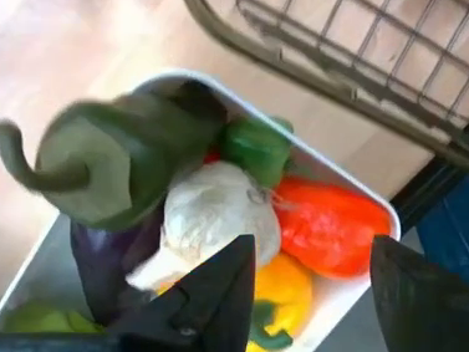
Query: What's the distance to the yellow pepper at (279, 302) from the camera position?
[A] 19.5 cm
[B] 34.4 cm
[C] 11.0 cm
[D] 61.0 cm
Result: A
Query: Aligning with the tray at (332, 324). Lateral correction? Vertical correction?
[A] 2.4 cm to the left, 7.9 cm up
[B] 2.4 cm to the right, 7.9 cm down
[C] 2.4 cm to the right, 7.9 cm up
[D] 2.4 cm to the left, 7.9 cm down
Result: B
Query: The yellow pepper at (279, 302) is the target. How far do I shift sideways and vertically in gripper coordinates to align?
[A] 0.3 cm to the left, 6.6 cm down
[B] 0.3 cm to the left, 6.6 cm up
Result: A
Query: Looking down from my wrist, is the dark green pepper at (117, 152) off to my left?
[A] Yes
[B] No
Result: A
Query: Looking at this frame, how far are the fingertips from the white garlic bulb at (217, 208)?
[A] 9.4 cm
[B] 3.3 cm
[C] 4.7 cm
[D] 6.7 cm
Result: C
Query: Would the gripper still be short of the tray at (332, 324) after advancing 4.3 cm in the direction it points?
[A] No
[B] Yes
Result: B
